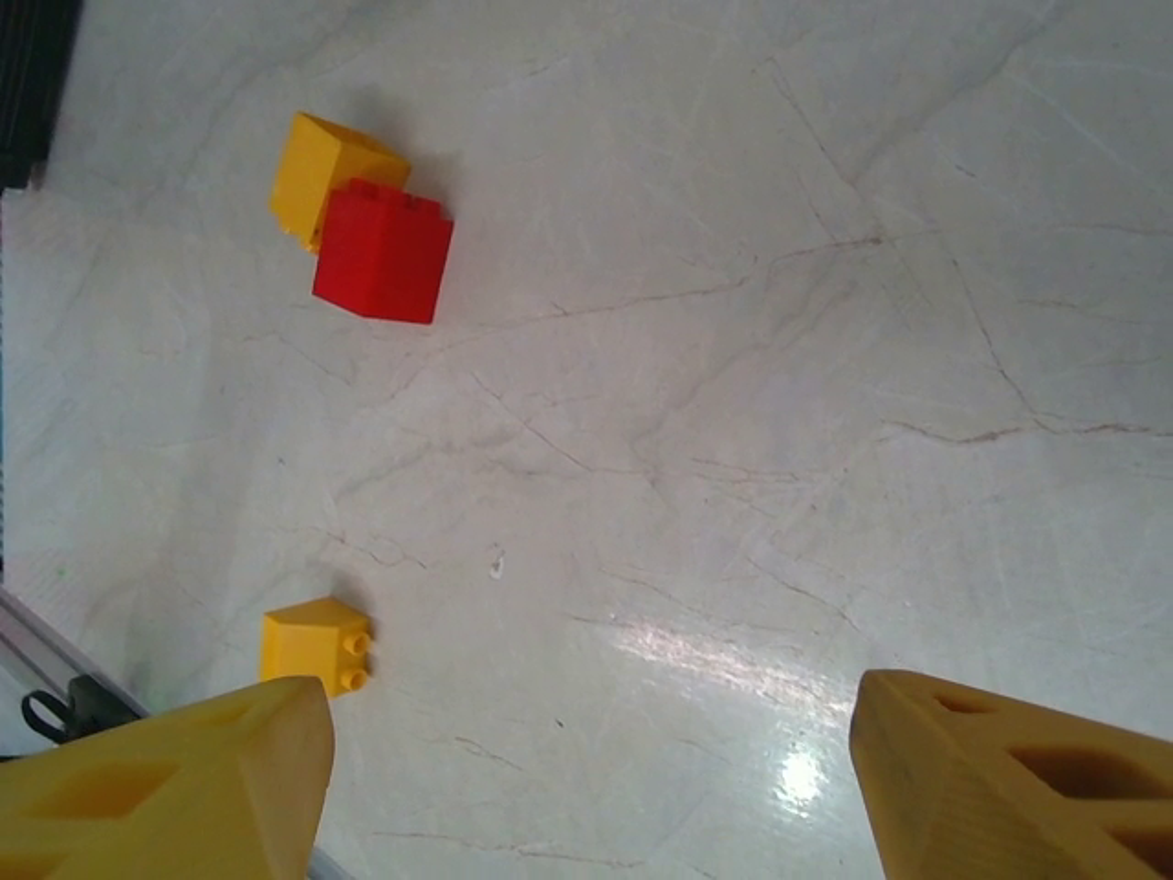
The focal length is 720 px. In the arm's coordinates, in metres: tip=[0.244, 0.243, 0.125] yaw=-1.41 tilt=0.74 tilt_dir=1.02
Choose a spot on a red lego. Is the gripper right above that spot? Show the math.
Red lego: pixel (380, 253)
Where the gripper would land: (841, 573)
Error right in the picture ≈ -0.138 m
Error up in the picture ≈ 0.097 m
Picture right, in the arm's axes = (cos(yaw), sin(yaw)) = (cos(-1.41), sin(-1.41)) = (0.160, -0.987)
Picture up, in the arm's axes = (-sin(yaw), cos(yaw)) = (0.987, 0.160)
Move = error right × picture right + error up × picture up = -0.138 × (0.160, -0.987) + 0.097 × (0.987, 0.160) = (0.074, 0.152) m
New position = tip + move = (0.244, 0.243) + (0.074, 0.152) = (0.318, 0.395) m
Length of the move = √(0.074² + 0.152²) = 0.169 m
Lined up (within 0.02 m)? 0.169 ≥ 0.02, so no
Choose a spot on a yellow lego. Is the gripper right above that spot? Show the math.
Yellow lego: pixel (332, 171)
Where the gripper would land: (841, 573)
Error right in the picture ≈ -0.160 m
Error up in the picture ≈ 0.130 m
Picture right, in the arm's axes = (cos(yaw), sin(yaw)) = (cos(-1.41), sin(-1.41)) = (0.160, -0.987)
Picture up, in the arm's axes = (-sin(yaw), cos(yaw)) = (0.987, 0.160)
Move = error right × picture right + error up × picture up = -0.160 × (0.160, -0.987) + 0.130 × (0.987, 0.160) = (0.103, 0.179) m
New position = tip + move = (0.244, 0.243) + (0.103, 0.179) = (0.347, 0.422) m
Length of the move = √(0.103² + 0.179²) = 0.207 m
Lined up (within 0.02 m)? 0.207 ≥ 0.02, so no
